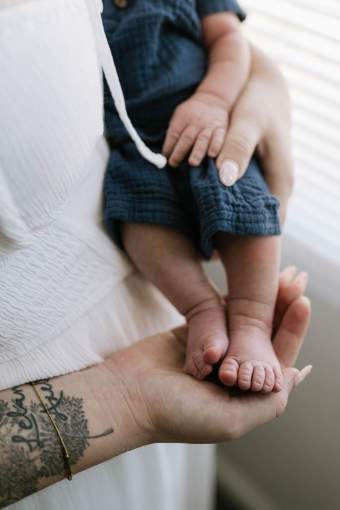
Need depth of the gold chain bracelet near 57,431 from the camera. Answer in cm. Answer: I'd estimate 33.5 cm.
